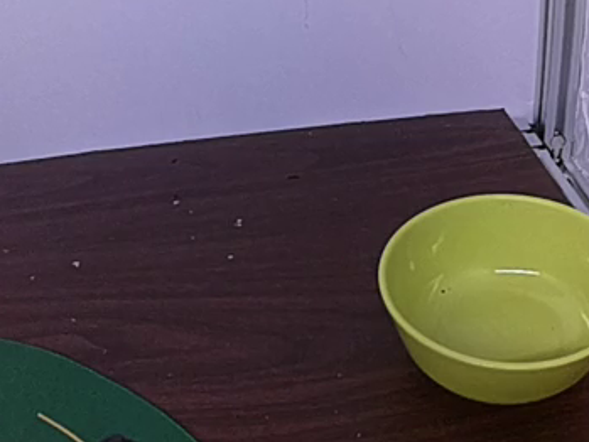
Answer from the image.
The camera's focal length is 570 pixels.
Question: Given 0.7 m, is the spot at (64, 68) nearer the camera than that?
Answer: yes

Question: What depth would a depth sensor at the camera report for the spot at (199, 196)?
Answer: about 0.410 m

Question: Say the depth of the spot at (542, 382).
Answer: about 0.197 m

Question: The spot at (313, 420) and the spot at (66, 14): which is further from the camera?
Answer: the spot at (66, 14)

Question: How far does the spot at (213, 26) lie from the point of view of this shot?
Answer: about 0.444 m

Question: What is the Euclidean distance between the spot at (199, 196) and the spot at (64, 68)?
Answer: about 0.183 m

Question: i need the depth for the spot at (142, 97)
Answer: about 0.478 m

